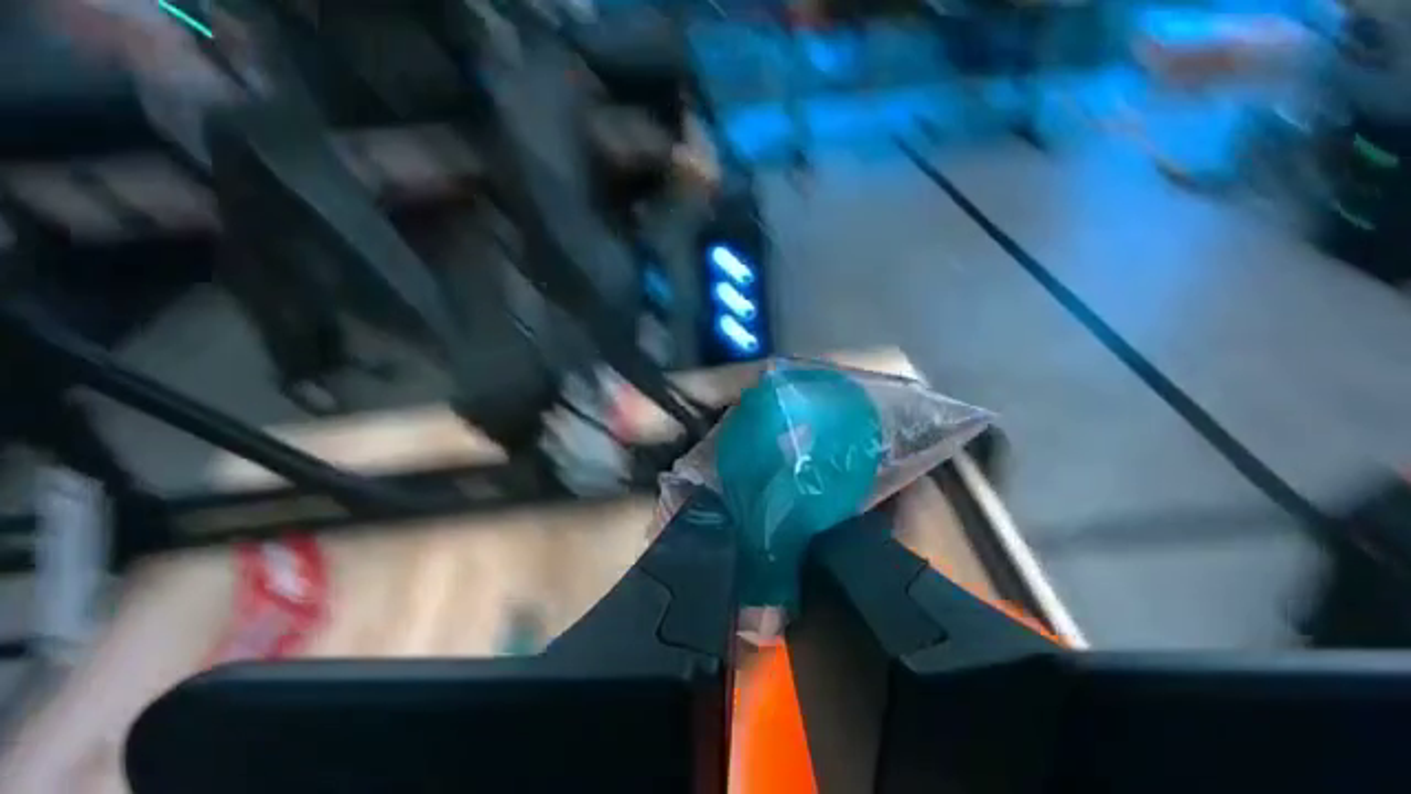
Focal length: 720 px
Am I right that the teal lollipop is wider than 3.3 cm?
Nope
Say the depth of the teal lollipop. I need it in centimetres. Tell me briefly.
8.9 cm from the camera.
